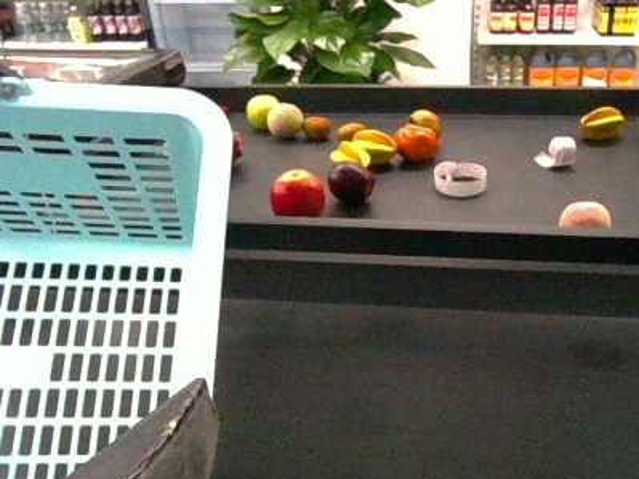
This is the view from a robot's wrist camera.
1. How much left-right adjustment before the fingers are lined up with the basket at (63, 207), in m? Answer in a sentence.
The left/right displacement of the basket at (63, 207) relative to the tool tip is 0.244 metres left.
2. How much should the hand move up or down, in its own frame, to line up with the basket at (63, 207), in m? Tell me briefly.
Move 0.119 metres down.
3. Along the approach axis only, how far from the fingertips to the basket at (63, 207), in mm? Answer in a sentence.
Only counting the approach direction, the basket at (63, 207) is forward of the fingertip plane by 308 millimetres.
